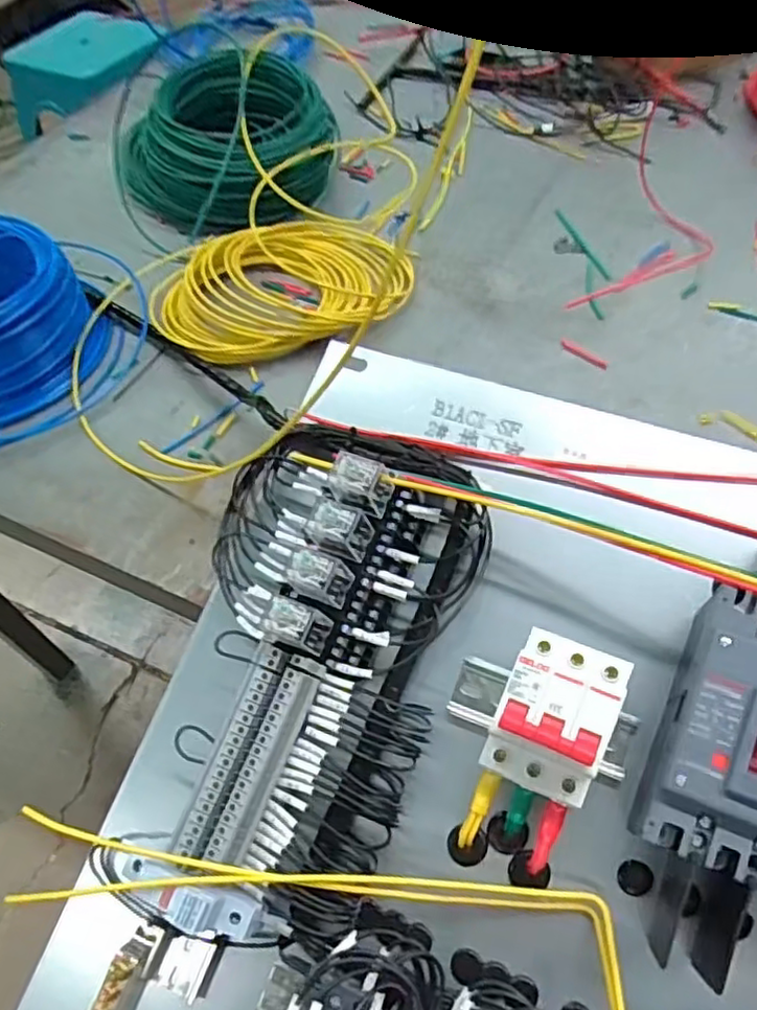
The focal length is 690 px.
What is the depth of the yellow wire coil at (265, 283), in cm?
60.9
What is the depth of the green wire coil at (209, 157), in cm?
70.3
